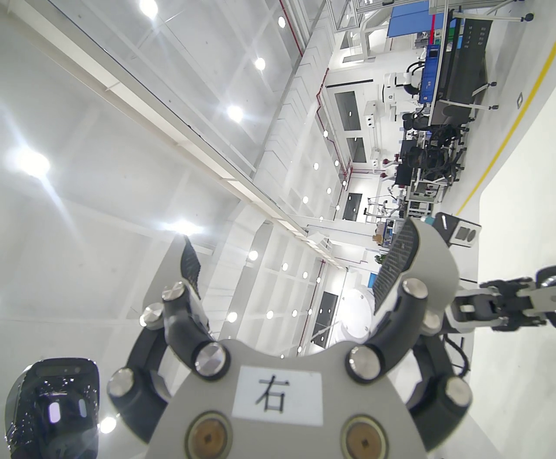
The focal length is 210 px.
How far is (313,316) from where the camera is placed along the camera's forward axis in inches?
247.66

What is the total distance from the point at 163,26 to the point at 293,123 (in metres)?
2.782

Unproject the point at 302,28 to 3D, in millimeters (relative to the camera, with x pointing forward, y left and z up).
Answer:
(4495, -495, 4305)

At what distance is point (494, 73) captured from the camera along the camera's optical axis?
2445mm

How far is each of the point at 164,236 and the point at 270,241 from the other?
2.426 metres

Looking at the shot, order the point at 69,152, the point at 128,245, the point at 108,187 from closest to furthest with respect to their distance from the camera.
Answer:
the point at 69,152 → the point at 108,187 → the point at 128,245

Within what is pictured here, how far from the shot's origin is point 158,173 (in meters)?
2.761

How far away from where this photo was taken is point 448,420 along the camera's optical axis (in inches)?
2.09

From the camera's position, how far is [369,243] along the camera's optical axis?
17.590 ft

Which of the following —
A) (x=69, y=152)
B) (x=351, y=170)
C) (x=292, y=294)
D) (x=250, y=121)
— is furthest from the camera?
(x=351, y=170)

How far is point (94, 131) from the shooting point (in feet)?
6.848

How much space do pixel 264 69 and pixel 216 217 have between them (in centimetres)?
302.7

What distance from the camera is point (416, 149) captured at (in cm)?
415.9

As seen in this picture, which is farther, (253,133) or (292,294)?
(292,294)

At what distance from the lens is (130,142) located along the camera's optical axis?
2398 millimetres

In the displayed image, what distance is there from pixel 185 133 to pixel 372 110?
16.889 feet

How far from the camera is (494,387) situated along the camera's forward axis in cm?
35.8

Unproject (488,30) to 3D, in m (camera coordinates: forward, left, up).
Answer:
(1.757, -2.029, 1.840)

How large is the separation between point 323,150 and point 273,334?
5383 mm

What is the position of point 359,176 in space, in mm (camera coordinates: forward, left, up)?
(6736, -2571, 1388)

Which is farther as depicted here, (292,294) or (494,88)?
(292,294)

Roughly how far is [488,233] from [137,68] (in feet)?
10.794

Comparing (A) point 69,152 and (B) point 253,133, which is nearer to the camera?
(A) point 69,152
